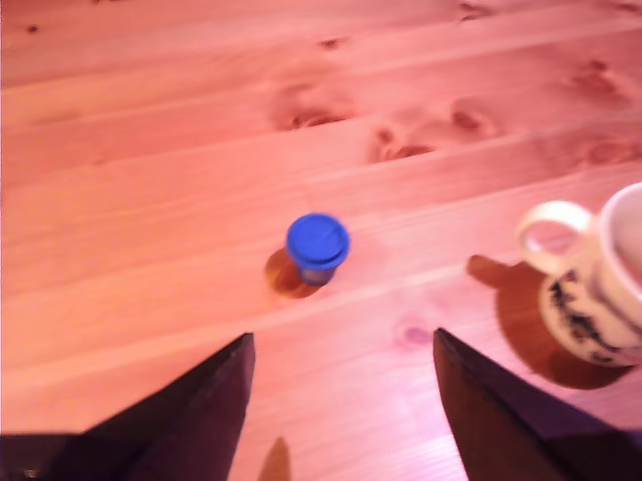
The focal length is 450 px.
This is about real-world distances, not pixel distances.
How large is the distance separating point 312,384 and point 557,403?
186mm

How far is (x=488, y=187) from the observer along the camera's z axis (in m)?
0.331

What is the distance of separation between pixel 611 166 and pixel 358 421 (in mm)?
271

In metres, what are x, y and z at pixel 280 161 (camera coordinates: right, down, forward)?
(-0.032, -0.061, 0.333)

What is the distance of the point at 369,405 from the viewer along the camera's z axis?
0.253 metres

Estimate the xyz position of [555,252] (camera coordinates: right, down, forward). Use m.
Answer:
(0.155, 0.005, 0.305)

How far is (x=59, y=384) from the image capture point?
25.0 centimetres

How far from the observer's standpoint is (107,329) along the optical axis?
0.267 meters

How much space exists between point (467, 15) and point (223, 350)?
0.426 m

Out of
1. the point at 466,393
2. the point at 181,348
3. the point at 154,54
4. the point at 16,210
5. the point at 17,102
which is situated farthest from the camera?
the point at 154,54

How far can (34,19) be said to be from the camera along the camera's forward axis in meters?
0.395

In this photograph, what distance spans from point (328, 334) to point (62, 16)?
0.367m

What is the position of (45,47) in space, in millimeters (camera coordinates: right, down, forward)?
(-232, -165, 378)

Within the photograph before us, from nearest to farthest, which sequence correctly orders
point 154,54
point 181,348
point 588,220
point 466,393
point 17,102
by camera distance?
point 466,393, point 588,220, point 181,348, point 17,102, point 154,54

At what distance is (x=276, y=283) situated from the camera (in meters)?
0.286

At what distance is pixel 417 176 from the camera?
33.2 centimetres

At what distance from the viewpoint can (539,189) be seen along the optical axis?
1.089ft

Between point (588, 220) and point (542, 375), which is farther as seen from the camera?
point (542, 375)

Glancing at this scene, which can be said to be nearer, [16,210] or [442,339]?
[442,339]

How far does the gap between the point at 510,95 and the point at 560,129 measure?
0.049m

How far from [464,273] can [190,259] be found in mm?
178

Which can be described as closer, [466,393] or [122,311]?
[466,393]

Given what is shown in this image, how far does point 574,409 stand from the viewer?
0.272ft
